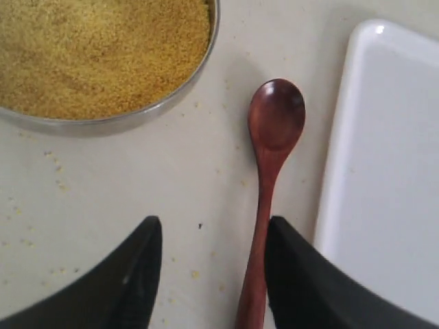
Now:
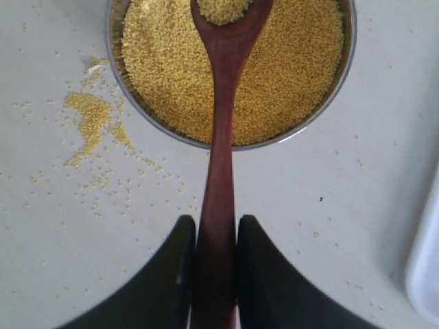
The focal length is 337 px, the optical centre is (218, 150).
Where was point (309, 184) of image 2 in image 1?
[186, 207]
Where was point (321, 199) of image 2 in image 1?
[200, 225]
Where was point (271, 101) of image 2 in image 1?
[129, 80]
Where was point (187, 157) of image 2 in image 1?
[29, 171]
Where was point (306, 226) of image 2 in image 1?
[183, 261]
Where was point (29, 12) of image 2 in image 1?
out of view
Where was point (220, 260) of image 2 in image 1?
moved
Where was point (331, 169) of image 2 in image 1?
[212, 190]
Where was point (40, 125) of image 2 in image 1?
out of view
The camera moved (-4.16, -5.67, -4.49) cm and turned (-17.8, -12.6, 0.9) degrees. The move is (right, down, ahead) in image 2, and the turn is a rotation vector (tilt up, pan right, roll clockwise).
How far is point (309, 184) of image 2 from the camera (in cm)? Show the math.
Match in image 1: (186, 207)
Lens distortion: small
Without the rotation = (186, 207) rotated by (17.8, 12.6, -0.9) degrees = (261, 101)
Shift in y = 101 - 184 = -83 px
Pixels from centre = 101 - 150 = -49 px
Depth = (focal length · move down - pixels from centre · move ahead) / shift = (337 · (-5.67) - (-49) · (-4.49)) / (-83) = (-1910.79 - 220.01) / (-83) = -2130.8 / (-83) = 25.7 cm
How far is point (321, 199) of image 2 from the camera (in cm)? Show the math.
Match in image 1: (200, 225)
Lens distortion: small
Without the rotation = (200, 225) rotated by (17.8, 12.6, -0.9) degrees = (275, 119)
Shift in y = 119 - 199 = -80 px
Pixels from centre = 119 - 150 = -31 px
Depth = (focal length · move down - pixels from centre · move ahead) / shift = (337 · (-5.67) - (-31) · (-4.49)) / (-80) = (-1910.79 - 139.19) / (-80) = -2049.98 / (-80) = 25.6 cm
